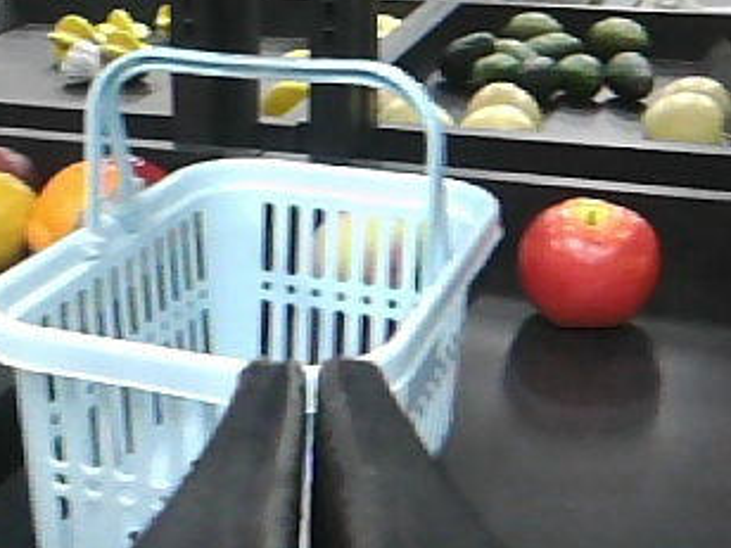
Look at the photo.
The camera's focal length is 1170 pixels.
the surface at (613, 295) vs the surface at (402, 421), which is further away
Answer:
The surface at (613, 295)
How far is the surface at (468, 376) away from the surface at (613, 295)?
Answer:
Approximately 12.2 cm
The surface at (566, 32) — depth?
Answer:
Approximately 171.1 cm
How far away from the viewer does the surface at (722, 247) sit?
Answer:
Approximately 94.4 cm
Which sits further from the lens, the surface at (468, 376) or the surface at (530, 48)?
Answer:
The surface at (530, 48)
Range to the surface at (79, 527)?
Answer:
Approximately 54.5 cm
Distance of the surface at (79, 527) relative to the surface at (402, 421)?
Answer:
Approximately 47.4 cm
